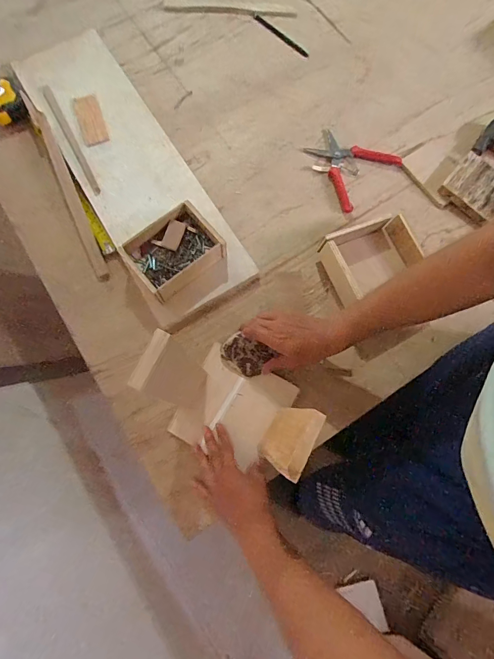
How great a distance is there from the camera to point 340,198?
2.236 feet

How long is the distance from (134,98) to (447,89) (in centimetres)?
64.9

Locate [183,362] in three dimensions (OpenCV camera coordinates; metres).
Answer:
(-0.103, 0.053, 0.585)

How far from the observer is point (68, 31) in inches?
29.83

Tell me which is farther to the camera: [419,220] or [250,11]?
[250,11]

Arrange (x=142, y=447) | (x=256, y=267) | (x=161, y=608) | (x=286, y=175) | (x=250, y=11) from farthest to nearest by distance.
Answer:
(x=161, y=608) > (x=250, y=11) > (x=286, y=175) > (x=256, y=267) > (x=142, y=447)

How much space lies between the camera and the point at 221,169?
69.5 cm

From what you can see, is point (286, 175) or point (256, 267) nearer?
point (256, 267)

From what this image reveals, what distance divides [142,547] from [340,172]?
102.9 centimetres

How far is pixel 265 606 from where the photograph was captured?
1.009m

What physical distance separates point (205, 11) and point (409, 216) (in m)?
0.647

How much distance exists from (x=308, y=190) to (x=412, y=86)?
0.332m

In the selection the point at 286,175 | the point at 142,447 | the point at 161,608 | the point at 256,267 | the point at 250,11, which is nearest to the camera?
the point at 142,447

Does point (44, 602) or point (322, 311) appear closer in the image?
point (322, 311)

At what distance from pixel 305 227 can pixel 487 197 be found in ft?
1.100

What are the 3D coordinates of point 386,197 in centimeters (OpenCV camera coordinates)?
(26.5, -24.9, 68.4)

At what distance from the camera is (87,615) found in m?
0.787

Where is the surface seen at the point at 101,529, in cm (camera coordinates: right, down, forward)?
(-37.5, 51.5, 92.8)

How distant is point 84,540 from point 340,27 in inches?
52.76

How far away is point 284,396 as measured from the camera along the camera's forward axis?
1.908 feet

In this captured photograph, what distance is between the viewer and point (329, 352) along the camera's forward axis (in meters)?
0.531

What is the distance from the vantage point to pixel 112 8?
0.780 m

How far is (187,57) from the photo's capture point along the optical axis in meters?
0.761
